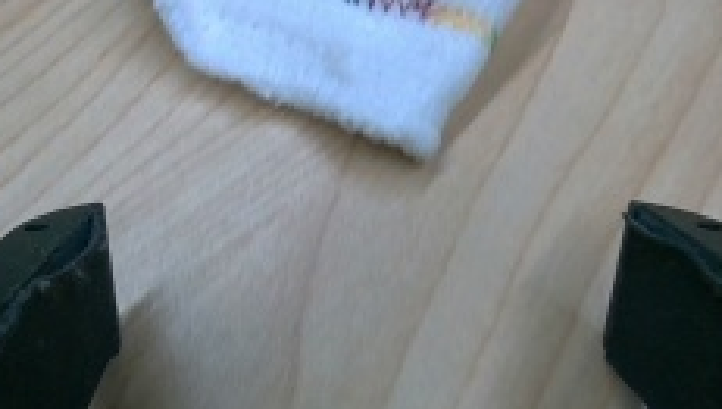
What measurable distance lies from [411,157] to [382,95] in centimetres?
1.2

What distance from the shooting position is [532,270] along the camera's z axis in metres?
0.11

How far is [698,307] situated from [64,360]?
7.2 cm

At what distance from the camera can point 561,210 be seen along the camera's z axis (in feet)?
0.38

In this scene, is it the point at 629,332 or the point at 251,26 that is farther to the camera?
the point at 251,26

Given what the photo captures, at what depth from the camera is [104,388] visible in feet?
0.31

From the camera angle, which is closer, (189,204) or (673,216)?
(673,216)

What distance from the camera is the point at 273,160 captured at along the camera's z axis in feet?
0.38

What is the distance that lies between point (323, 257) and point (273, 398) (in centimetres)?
2.4

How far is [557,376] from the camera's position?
0.329 ft

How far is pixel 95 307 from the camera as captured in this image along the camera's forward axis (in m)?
0.08

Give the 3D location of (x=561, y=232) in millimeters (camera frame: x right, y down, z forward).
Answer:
(32, 5, 112)

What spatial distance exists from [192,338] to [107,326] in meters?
0.01

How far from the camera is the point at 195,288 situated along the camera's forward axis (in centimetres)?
10.4

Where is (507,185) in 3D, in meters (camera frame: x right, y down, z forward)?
(0.024, -0.003, 0.116)

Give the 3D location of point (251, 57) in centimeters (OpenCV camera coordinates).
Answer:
(-1.9, -2.6, 12.1)

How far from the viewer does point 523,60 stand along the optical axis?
0.426 ft

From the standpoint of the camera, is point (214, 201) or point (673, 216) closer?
point (673, 216)

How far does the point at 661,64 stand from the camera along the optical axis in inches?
5.17

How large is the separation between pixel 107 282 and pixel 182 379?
0.065 ft

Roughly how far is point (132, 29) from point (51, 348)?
7.6cm
